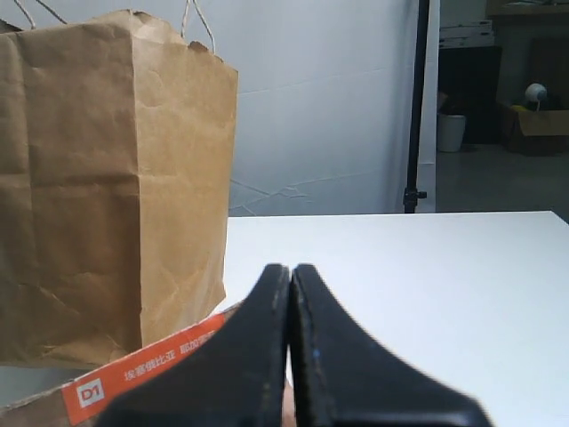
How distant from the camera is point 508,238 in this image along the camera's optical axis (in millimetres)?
613

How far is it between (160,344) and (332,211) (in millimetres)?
853

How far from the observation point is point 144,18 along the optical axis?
1.117ft

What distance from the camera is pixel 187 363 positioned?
6.9 cm

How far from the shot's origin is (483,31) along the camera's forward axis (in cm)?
373.8

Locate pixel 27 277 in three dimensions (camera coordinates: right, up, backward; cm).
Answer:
(-18.7, -6.0, -32.2)

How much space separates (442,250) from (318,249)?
0.541 feet

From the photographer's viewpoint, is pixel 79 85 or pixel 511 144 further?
pixel 511 144

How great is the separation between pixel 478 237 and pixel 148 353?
21.84 inches

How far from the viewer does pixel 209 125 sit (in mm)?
431

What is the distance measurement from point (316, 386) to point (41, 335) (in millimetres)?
334

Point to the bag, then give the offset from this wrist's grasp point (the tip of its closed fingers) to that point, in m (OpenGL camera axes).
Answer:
(107, 196), offset (-0.130, 0.033, -0.200)

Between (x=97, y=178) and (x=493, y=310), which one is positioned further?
(x=493, y=310)

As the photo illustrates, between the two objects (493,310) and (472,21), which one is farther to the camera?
(472,21)

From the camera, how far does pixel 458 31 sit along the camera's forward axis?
381.8 cm

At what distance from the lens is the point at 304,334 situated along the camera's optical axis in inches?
3.24

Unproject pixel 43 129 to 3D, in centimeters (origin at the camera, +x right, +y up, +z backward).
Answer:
(-16.9, 4.6, -31.2)

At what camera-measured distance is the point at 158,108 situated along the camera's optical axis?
1.142 ft
